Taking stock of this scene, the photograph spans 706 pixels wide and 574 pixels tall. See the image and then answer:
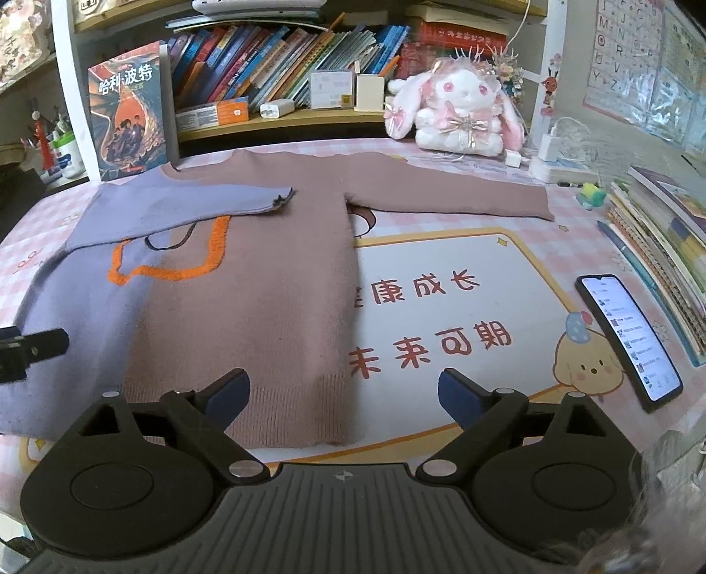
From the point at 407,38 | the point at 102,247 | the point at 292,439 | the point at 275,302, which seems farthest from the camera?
the point at 407,38

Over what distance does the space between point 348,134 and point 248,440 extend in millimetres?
550

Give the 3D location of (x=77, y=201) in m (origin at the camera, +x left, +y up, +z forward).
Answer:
(0.473, 0.167, 0.435)

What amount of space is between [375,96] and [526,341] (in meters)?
0.514

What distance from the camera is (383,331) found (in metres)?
0.244

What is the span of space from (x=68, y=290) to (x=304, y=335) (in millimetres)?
266

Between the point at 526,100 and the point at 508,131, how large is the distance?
208 millimetres

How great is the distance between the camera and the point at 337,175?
406mm

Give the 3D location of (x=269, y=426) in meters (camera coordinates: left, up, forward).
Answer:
(0.043, -0.080, 0.184)

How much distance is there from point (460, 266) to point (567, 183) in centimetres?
37.2

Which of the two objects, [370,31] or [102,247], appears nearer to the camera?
[102,247]

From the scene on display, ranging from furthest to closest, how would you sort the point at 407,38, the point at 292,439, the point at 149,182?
the point at 407,38
the point at 149,182
the point at 292,439

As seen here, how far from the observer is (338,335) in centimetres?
23.3

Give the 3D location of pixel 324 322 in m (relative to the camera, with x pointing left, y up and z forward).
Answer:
(0.012, -0.021, 0.242)

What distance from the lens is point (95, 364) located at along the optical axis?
200 mm

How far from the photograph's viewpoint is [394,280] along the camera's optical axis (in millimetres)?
283

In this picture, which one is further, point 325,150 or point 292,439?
point 325,150

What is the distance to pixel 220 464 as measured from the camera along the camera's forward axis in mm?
56

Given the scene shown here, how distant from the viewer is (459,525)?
4.0 centimetres

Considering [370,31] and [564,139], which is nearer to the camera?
[564,139]

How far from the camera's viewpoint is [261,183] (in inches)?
15.72

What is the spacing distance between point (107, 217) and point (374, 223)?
1.142ft

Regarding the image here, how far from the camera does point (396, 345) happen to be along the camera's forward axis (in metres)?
0.235
